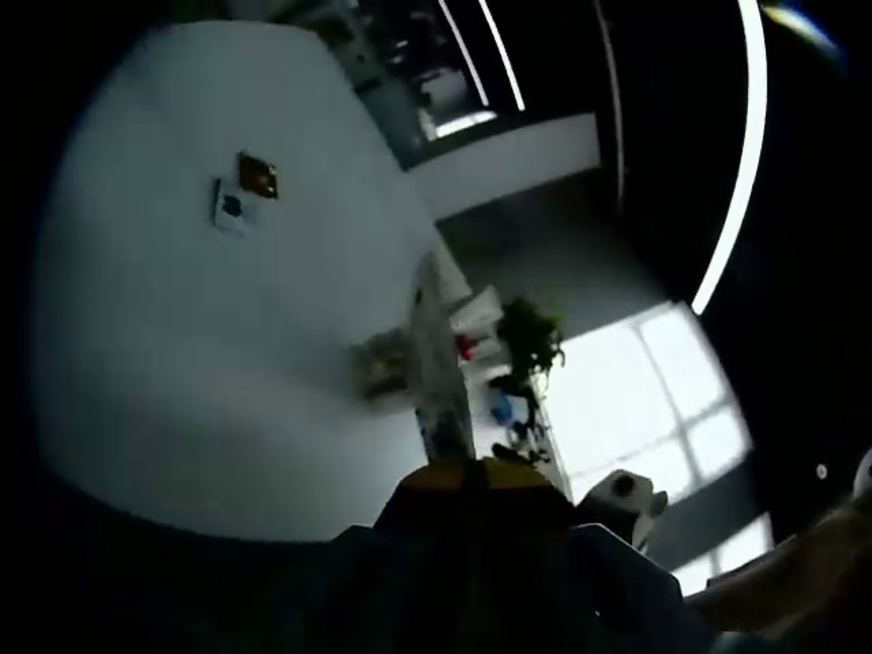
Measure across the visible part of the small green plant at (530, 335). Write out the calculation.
Real size ≈ 32.4 cm
Opposite edges: (519, 299), (543, 374)
Size in the image = √((543 − 519)² + (374 − 299)²) = 79 px
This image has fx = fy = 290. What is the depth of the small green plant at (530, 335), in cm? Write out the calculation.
Distance from the camera = focal length × real size / size in the image = 290 × 32.4 / 79 = 118.9 cm
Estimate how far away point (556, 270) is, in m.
2.863
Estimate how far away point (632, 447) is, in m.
1.935
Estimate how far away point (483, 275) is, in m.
3.135
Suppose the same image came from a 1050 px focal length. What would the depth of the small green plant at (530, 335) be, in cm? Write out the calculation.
Distance from the camera = focal length × real size / size in the image = 1050 × 32.4 / 79 = 430.6 cm
